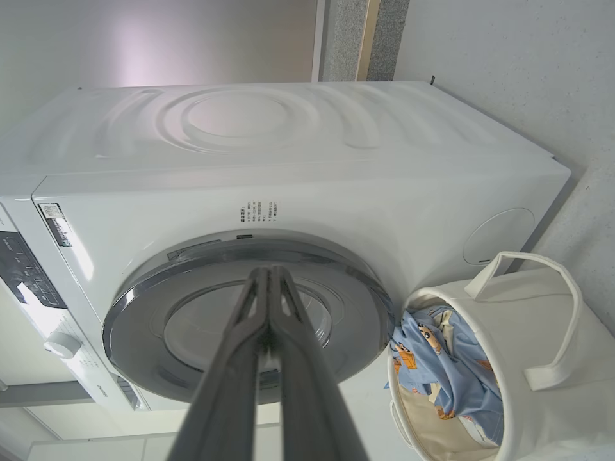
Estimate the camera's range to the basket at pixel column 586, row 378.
Around 38.8 centimetres.
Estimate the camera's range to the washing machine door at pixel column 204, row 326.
Around 55.6 centimetres.
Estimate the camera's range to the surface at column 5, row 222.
Around 35.3 centimetres.
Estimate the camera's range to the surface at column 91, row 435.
Around 207.9 centimetres.
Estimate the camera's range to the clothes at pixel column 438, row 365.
Around 47.9 centimetres.
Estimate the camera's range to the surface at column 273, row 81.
Around 122.2 centimetres.
